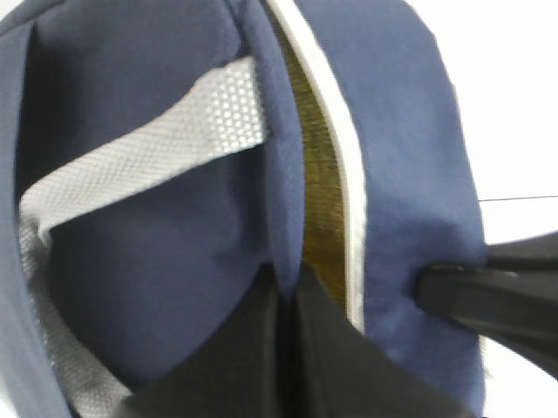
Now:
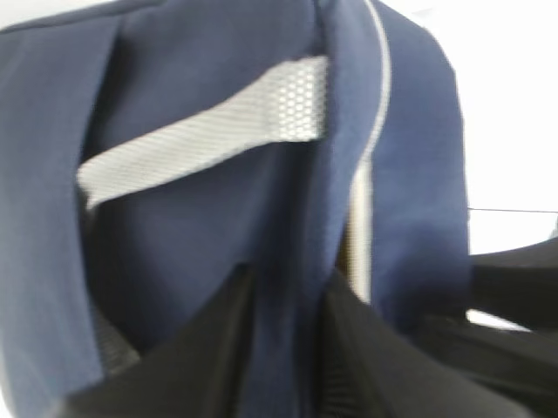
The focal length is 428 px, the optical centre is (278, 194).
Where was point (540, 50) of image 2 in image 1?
[504, 37]
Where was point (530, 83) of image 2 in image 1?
[499, 71]
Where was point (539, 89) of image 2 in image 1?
[508, 76]
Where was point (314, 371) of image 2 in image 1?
on the gripper
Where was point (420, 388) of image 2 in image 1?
on the gripper
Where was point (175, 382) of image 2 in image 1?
on the gripper
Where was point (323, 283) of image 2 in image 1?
on the gripper
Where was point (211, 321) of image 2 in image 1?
on the gripper
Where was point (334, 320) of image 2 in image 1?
on the gripper
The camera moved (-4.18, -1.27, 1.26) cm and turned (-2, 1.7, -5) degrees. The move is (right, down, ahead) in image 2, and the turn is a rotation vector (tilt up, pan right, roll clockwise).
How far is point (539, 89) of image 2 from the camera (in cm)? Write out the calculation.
In image 1: (508, 76)
Lens distortion: small
With the camera's turn undone = (508, 76) rotated by (2, -1.7, 5) degrees = (504, 82)
Shift in x = 504 - 539 = -35 px
Pixels from centre = 504 - 278 = 226 px
Depth = (focal length × move right - pixels from centre × move ahead) / shift = (428 × (-4.18) - 226 × 1.26) / (-35) = (-1789.04 - 284.76) / (-35) = -2073.8 / (-35) = 59.3 cm
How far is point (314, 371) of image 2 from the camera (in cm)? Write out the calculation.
In image 1: it moves with the camera, so can't triangulate
Depth by eye ≈ 10.7 cm
